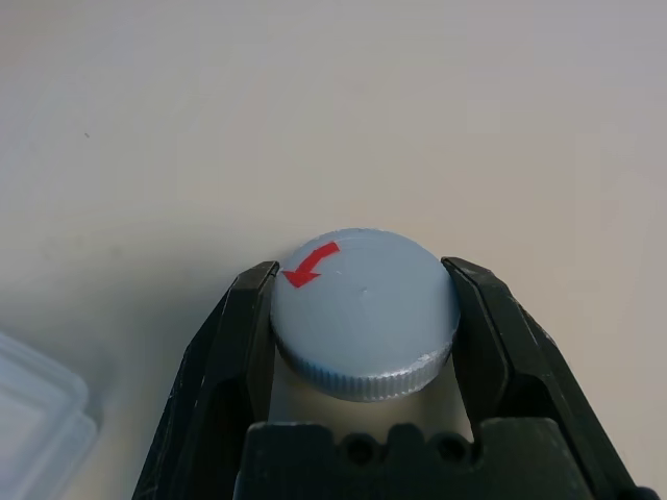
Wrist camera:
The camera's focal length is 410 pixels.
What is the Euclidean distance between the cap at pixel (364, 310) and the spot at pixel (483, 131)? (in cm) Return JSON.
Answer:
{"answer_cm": 9.7}
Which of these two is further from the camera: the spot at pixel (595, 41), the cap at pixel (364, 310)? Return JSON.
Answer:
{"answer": "spot at pixel (595, 41)"}
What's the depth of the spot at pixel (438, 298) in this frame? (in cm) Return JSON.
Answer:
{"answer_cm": 10.6}
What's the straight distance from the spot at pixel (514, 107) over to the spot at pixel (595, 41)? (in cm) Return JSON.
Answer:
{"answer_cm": 6.6}
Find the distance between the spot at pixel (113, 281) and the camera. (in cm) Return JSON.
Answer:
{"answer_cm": 12.7}
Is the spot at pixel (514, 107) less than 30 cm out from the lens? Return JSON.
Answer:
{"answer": true}
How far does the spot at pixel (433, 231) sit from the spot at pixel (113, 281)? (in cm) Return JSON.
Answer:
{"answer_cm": 10.4}
